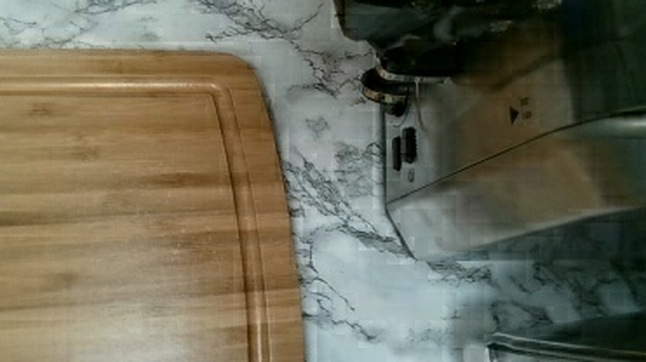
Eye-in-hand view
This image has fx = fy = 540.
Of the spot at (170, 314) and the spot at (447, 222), the spot at (447, 222) is higher.
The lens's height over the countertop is 282 mm.
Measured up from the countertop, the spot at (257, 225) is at 17 mm.
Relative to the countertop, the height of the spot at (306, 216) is 0 mm.
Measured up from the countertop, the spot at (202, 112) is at 18 mm.
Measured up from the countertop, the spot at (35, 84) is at 19 mm.
